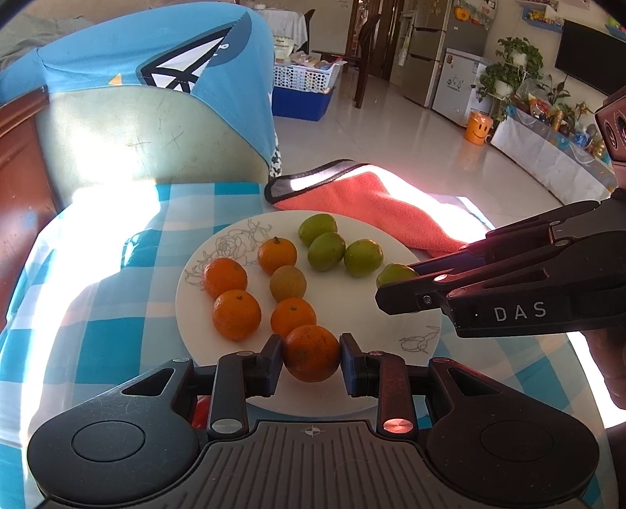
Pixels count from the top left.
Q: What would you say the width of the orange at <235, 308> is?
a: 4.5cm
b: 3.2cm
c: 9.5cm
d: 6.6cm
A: b
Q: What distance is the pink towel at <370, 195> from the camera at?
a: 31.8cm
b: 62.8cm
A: a
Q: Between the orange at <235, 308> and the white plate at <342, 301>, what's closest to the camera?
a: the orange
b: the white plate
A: a
